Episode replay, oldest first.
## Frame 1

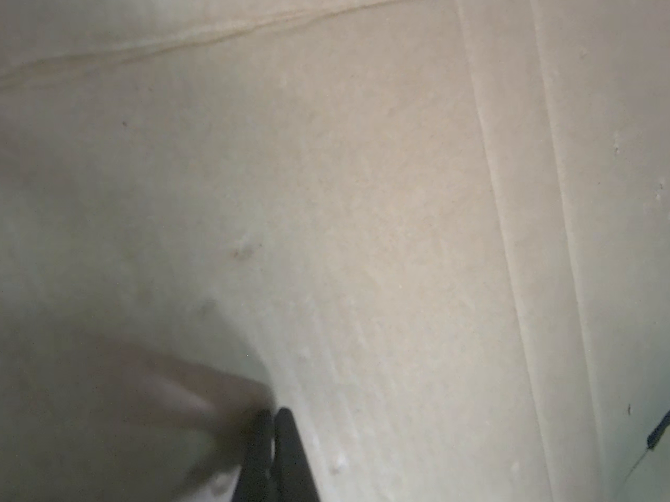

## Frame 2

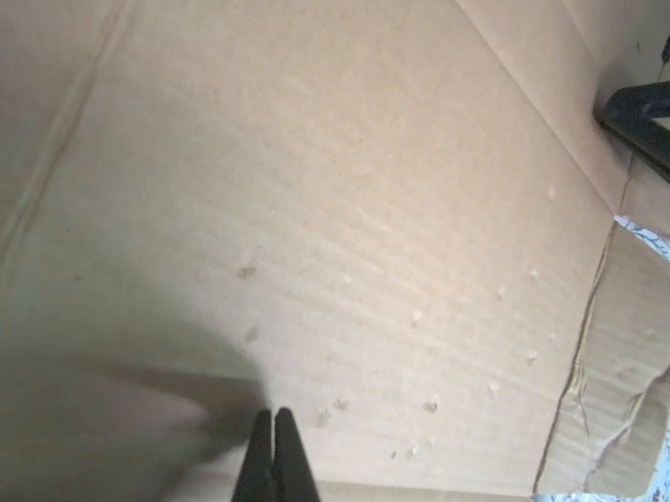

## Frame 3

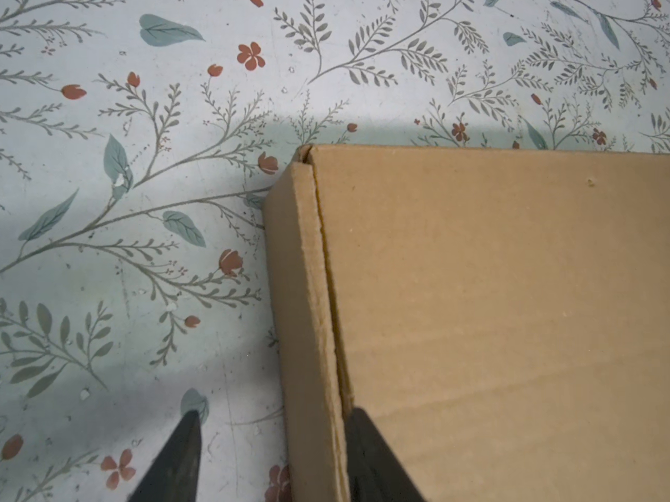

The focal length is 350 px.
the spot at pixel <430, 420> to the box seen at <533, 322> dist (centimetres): 6.4
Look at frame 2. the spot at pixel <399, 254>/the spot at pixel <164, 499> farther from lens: spot at pixel <399, 254>
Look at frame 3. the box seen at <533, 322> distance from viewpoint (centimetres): 16.6
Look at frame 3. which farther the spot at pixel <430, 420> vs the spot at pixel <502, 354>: spot at pixel <502, 354>
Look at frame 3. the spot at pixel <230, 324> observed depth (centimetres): 15.9
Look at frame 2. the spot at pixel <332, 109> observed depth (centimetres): 10.0
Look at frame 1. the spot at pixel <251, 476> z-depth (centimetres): 7.1
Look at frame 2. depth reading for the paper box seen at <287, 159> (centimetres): 9.4
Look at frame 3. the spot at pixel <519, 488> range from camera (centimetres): 14.6
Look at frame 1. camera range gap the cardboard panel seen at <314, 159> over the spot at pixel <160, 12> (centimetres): 2.9
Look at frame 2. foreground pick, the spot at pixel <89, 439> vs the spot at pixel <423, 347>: spot at pixel <89, 439>
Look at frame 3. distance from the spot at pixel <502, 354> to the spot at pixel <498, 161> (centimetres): 8.0
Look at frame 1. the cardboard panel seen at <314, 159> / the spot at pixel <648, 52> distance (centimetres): 21.3
